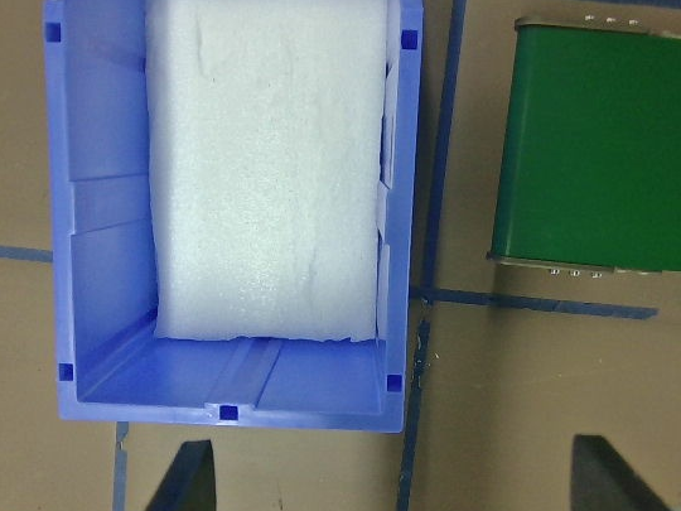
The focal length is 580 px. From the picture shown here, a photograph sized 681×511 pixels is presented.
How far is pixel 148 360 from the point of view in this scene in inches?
16.11

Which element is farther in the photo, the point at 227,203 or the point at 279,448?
the point at 279,448

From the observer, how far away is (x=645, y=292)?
467 mm

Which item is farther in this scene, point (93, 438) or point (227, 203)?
point (93, 438)

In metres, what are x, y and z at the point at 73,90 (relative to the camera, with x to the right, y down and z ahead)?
(-0.152, -0.094, 0.331)

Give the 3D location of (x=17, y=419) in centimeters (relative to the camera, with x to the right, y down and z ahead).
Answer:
(-27.4, 13.9, 49.8)

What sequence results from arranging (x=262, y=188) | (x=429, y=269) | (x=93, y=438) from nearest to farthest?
(x=262, y=188)
(x=429, y=269)
(x=93, y=438)

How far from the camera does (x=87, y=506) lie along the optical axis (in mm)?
509

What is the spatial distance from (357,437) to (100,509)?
232mm

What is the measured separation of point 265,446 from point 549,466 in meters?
0.24

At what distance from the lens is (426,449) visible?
1.616 feet

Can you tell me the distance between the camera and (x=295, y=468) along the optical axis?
0.50 m

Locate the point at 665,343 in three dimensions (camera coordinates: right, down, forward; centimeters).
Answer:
(26.3, 7.1, 47.4)

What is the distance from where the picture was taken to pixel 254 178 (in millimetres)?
427

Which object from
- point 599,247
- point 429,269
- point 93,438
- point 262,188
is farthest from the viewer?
point 93,438

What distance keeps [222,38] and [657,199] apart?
0.32 meters

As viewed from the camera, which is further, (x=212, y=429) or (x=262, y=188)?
(x=212, y=429)

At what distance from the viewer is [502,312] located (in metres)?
0.47

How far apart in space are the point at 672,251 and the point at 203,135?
1.096ft

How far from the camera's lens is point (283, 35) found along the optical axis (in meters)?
0.41

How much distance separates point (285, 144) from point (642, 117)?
9.49 inches

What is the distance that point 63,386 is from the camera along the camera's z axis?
34.5cm

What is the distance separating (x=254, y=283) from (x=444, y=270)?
0.15 meters
